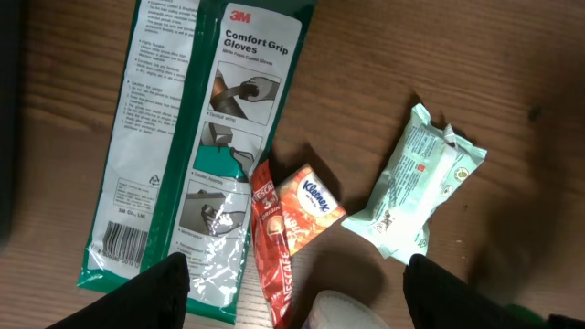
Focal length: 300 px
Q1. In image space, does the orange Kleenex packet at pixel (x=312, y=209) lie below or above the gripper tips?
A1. Above

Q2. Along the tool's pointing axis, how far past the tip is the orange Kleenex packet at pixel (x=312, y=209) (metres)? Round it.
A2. ~0.13 m

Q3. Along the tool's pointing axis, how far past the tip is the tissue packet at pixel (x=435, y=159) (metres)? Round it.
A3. ~0.15 m

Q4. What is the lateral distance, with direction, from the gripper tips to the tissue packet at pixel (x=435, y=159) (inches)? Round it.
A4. 5 in to the right

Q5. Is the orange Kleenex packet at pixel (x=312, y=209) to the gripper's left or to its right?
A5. Right

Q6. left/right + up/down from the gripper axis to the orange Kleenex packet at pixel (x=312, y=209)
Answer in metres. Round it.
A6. 0.01 m to the right, 0.07 m down

